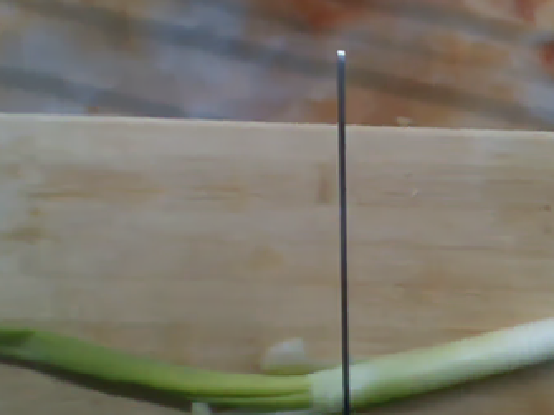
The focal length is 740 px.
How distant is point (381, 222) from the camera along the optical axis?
14.14 inches

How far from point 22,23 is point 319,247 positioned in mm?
186

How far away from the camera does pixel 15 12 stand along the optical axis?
394 millimetres

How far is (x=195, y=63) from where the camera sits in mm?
386

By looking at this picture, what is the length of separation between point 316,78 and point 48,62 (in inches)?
5.27

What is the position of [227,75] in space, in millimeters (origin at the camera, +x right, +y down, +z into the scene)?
(-25, -67, 384)

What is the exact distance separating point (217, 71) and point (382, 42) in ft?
0.279

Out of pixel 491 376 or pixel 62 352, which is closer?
pixel 491 376

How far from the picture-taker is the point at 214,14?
386 mm

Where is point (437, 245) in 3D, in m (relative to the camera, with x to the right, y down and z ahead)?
(0.078, 0.018, 0.356)

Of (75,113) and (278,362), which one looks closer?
(278,362)

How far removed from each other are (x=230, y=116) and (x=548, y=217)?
166mm

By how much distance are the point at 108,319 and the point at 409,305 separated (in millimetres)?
145

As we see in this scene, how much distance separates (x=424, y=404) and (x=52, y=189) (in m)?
0.207

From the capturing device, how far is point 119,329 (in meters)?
0.369

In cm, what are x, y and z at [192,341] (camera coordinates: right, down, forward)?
(-4.0, 6.5, 36.6)

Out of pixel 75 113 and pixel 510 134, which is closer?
pixel 510 134

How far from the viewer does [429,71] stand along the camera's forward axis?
1.232ft

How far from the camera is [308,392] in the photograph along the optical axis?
34.4 cm

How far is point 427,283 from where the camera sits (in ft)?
1.168

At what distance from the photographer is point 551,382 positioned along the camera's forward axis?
1.152 ft
